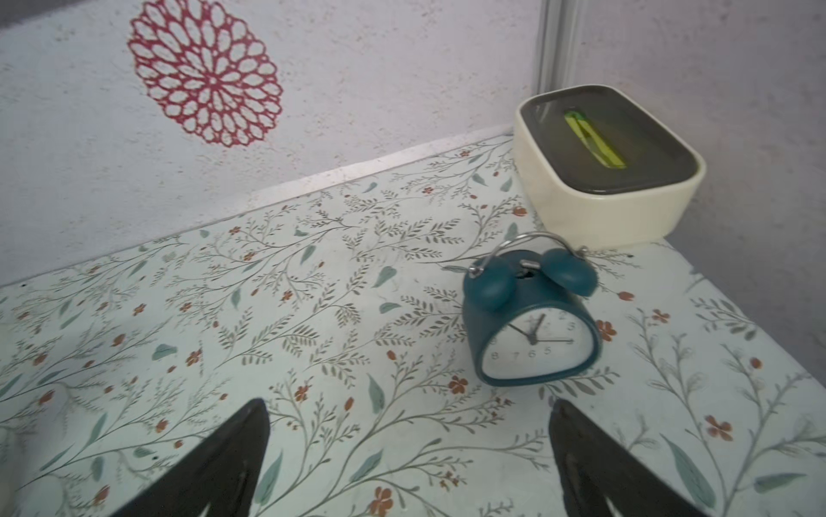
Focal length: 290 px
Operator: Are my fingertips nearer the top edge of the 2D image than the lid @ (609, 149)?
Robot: no
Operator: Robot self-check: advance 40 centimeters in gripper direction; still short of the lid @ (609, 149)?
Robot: no
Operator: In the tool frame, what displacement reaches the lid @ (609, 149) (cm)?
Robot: right: 19.1 centimeters / up: 4.7 centimeters / forward: 23.0 centimeters
